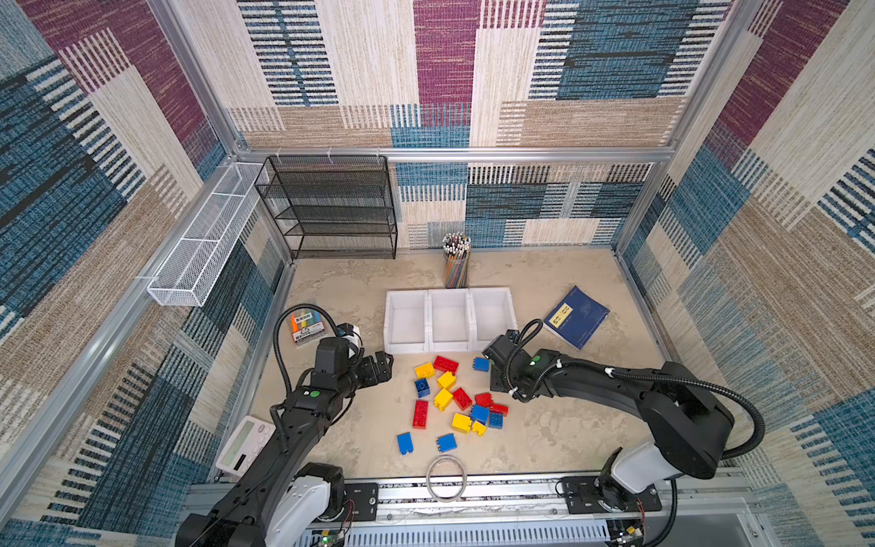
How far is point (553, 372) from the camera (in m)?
0.602
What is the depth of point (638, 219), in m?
1.145
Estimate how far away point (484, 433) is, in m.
0.833
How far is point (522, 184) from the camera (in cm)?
107.7
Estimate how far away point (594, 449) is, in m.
0.818
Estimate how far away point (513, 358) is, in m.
0.695
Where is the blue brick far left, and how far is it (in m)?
(405, 442), 0.818 m
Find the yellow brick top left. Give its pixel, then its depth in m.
(426, 371), 0.932 m
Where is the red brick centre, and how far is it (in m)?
(460, 397), 0.884 m
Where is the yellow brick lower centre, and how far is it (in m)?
(444, 397), 0.871 m
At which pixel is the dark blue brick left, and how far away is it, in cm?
(422, 386), 87.5 cm
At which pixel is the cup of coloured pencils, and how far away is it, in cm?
(457, 246), 98.1 cm
